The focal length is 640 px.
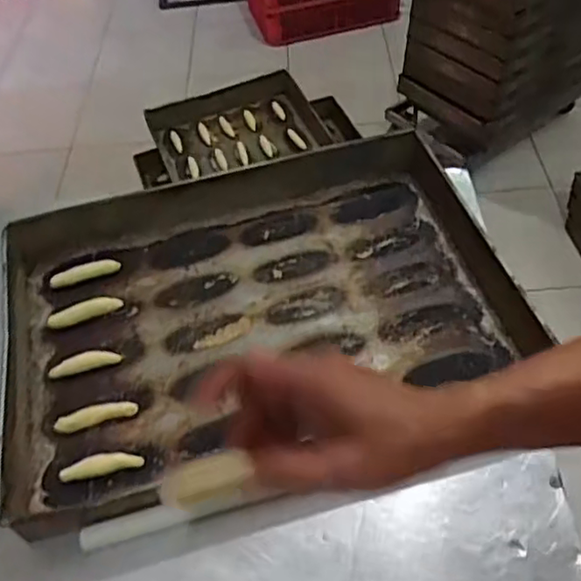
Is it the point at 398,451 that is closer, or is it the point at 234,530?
the point at 398,451

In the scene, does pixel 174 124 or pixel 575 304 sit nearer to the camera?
pixel 174 124

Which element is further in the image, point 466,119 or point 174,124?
point 466,119

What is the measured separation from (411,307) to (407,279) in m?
0.04

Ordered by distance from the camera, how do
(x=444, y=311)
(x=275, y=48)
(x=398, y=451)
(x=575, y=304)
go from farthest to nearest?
(x=275, y=48)
(x=575, y=304)
(x=444, y=311)
(x=398, y=451)

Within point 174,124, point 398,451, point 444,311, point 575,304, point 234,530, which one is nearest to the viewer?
point 398,451

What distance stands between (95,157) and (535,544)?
199.0cm

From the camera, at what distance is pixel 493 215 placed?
1.82m

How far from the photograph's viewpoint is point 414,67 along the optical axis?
179.0cm

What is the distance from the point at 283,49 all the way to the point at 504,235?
125.8cm

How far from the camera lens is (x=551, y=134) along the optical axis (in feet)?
6.73

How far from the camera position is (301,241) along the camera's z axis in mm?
758

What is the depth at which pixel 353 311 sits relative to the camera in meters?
0.69

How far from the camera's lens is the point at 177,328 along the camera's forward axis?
69.2 centimetres

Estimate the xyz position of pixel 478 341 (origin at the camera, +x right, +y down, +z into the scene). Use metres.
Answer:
(0.190, 0.052, 0.653)

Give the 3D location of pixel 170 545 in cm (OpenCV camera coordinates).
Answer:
(-10.3, 21.7, 54.8)

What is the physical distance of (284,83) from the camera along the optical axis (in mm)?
1480

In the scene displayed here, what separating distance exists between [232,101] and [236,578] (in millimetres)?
1190

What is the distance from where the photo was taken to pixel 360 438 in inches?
14.87

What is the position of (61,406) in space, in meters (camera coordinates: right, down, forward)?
(-0.231, 0.117, 0.649)

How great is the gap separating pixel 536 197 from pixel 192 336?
1.45 meters

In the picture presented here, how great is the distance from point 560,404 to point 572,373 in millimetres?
21

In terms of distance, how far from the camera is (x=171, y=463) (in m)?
0.60
